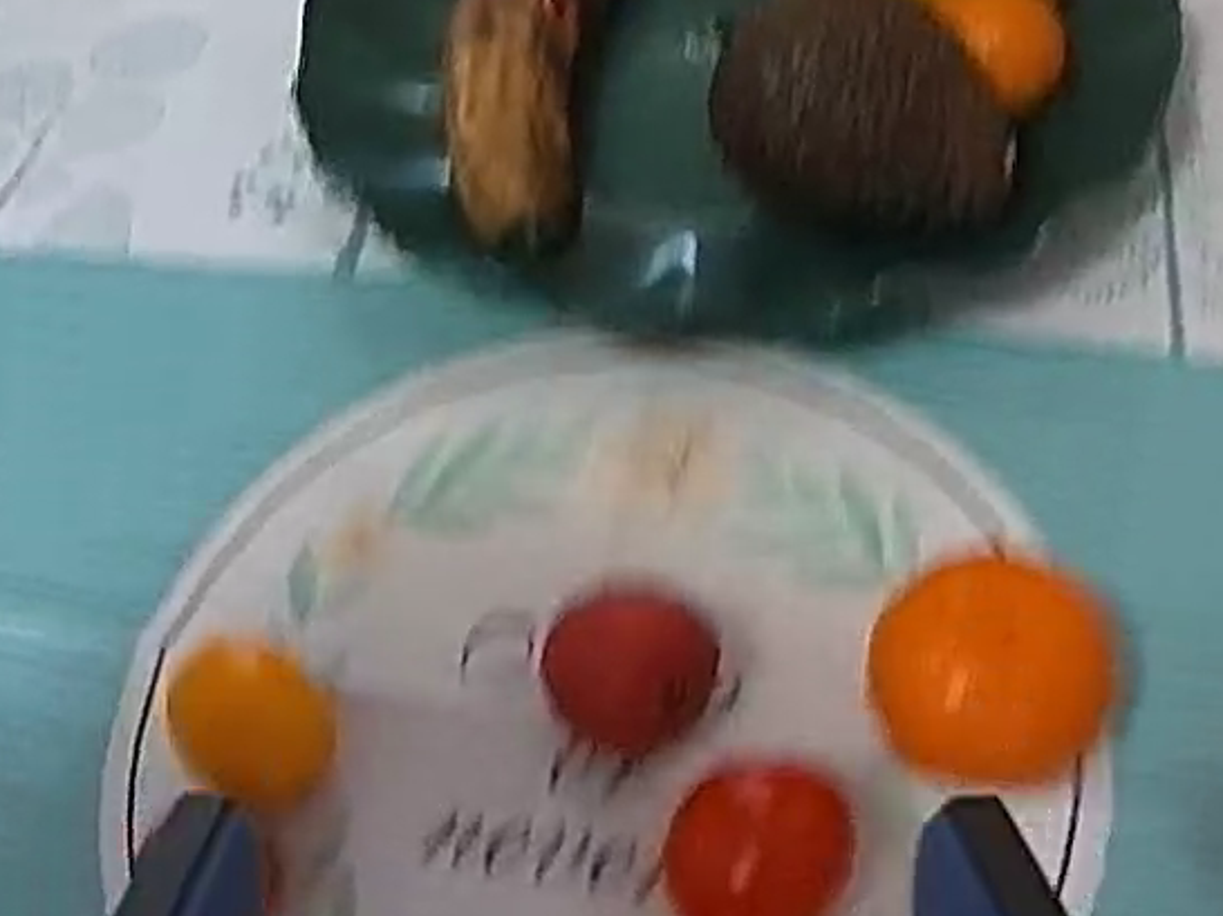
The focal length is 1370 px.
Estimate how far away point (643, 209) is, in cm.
33.8
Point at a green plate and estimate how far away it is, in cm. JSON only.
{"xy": [675, 251], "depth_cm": 32.5}
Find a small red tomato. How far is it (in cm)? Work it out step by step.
Position in the image: (762, 838)
Edges: (661, 857), (852, 857)
Size in pixels = 852 − 661 = 191 px
Physical size ≈ 3.3 cm
Depth = focal length × physical size / size in pixels = 1370 × 3.3 / 191 = 23.7 cm
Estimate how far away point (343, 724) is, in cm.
27.8
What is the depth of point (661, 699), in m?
0.245
